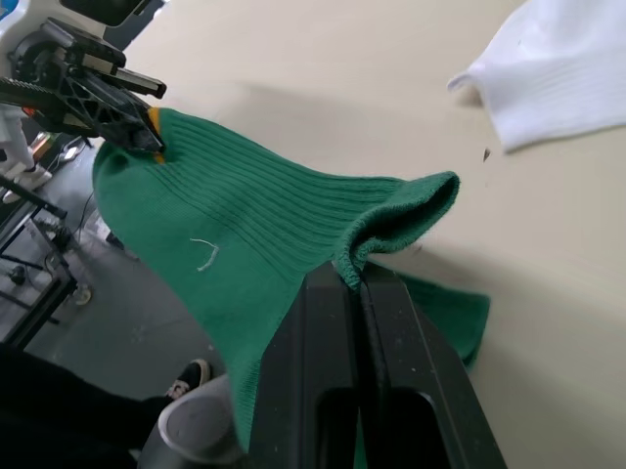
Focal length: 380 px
Query: Depth to the surface at (x=129, y=210), please. Round it.
Result: Around 19 centimetres.
Query: Which is closer to the camera if you compare the surface at (x=248, y=258) and the surface at (x=114, y=222)?
Result: The surface at (x=248, y=258).
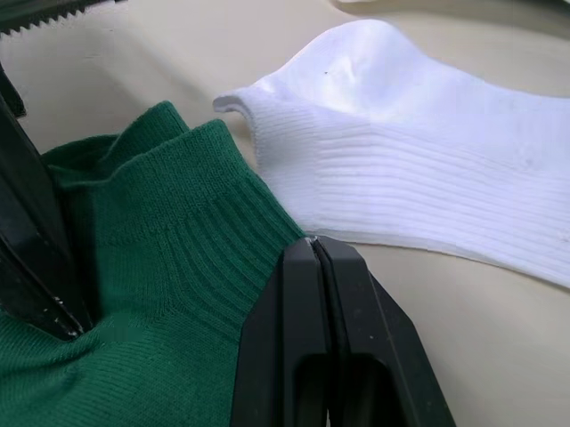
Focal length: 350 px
Query: Depth to the surface at (x=565, y=248), please. Round it.
Result: Around 10 centimetres.
Query: Which is closer to the camera if you compare the surface at (x=378, y=326) and the surface at (x=481, y=269)?
Result: The surface at (x=378, y=326).
